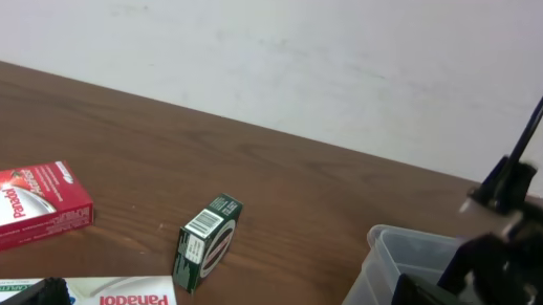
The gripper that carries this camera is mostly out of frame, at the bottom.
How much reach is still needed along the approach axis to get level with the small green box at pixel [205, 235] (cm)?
14.1 cm
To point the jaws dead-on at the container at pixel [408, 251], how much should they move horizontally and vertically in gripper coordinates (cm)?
Right by 14.6 cm, down by 10.1 cm
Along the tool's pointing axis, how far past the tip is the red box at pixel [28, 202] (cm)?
17.7 cm
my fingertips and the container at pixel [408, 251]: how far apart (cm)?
22.7 cm
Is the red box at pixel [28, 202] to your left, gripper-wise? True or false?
True
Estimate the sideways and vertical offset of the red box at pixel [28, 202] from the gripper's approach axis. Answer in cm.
Left by 16.6 cm, down by 7.8 cm
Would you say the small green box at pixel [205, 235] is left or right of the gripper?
Left
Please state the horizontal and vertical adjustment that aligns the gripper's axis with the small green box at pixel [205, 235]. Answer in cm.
Left by 1.3 cm, down by 8.5 cm
